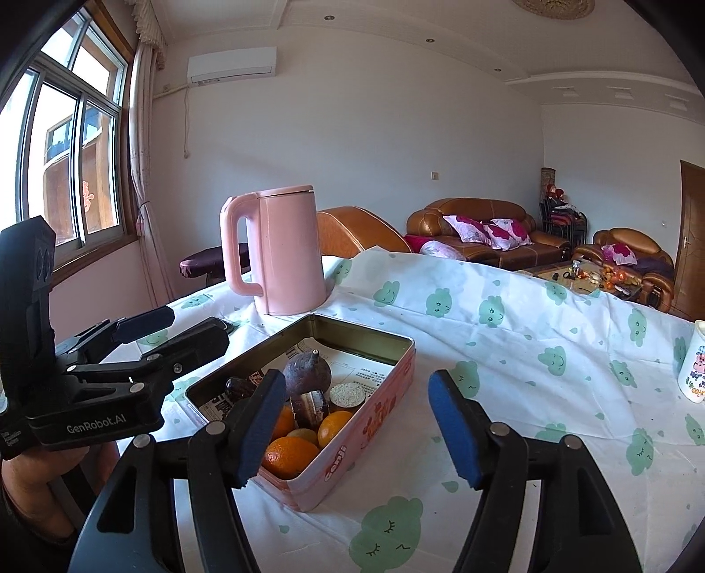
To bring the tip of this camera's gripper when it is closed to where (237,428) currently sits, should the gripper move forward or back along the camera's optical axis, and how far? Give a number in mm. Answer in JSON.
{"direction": "back", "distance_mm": 54}

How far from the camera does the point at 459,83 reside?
235.7cm

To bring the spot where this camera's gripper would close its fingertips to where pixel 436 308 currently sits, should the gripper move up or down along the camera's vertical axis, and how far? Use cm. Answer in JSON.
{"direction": "up", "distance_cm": 2.9}

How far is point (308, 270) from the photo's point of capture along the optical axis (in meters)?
0.456

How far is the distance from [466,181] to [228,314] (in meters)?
3.258

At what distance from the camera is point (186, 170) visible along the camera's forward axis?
177.4 centimetres

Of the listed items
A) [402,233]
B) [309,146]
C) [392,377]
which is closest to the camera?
[392,377]

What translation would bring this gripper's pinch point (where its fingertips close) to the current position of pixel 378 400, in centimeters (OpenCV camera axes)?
(1.8, 4.4, 8.7)

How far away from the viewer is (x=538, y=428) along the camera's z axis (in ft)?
0.650

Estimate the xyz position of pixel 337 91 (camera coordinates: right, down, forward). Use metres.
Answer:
(-0.180, -2.035, 2.004)

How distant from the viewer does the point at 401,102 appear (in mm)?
2259

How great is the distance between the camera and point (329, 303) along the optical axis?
1.586 feet

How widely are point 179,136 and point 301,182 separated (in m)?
1.244

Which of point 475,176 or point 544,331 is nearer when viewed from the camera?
point 544,331

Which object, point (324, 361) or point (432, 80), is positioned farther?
point (432, 80)

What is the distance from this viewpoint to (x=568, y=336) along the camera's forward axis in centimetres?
32.2

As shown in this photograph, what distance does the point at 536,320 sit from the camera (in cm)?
36.3

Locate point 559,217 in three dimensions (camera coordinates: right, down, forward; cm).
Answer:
(295.6, -125.5, 296.9)

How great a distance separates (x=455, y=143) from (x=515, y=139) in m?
1.330

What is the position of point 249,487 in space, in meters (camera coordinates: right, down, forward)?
(-0.086, 0.148, 0.168)

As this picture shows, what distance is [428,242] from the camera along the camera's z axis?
152.9 centimetres

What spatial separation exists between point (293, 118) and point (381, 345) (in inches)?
96.95

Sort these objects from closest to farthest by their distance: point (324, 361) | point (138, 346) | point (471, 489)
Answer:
point (471, 489)
point (324, 361)
point (138, 346)

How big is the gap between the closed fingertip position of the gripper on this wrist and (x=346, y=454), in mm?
94

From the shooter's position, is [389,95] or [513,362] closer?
[513,362]

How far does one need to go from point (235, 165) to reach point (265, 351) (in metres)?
2.272

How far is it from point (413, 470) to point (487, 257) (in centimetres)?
227.9
